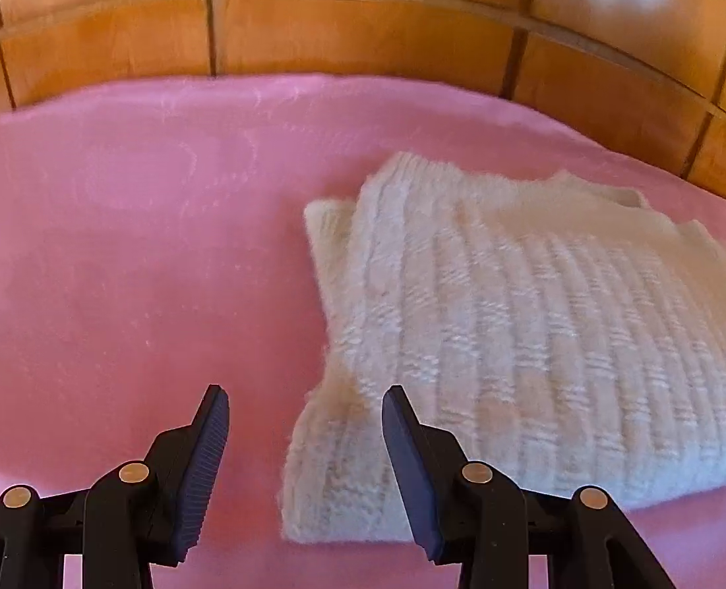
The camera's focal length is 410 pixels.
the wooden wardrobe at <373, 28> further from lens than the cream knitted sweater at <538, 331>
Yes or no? yes
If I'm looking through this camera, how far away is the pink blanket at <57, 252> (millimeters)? Close to 201 millimeters.
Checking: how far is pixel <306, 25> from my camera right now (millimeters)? 414 millimeters from the camera.
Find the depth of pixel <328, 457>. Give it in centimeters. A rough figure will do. Around 13 centimeters.
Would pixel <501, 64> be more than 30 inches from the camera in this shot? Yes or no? no
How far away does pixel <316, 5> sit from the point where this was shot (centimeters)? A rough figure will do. I'd say 40 centimeters.
